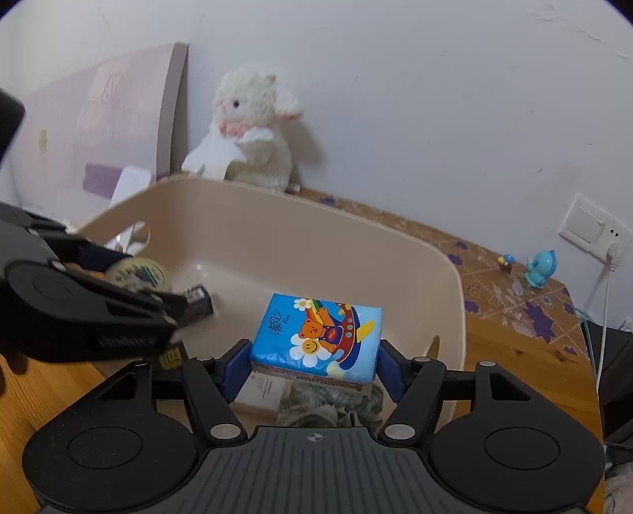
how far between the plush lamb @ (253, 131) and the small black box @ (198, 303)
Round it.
28cm
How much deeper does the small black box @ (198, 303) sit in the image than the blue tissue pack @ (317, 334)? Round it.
15cm
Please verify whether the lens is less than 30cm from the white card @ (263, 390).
Yes
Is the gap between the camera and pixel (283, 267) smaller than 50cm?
Yes
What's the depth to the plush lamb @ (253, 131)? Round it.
41cm
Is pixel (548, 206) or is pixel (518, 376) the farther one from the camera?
Pixel (548, 206)
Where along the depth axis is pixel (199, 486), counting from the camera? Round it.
4cm
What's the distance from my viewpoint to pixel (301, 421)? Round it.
17cm
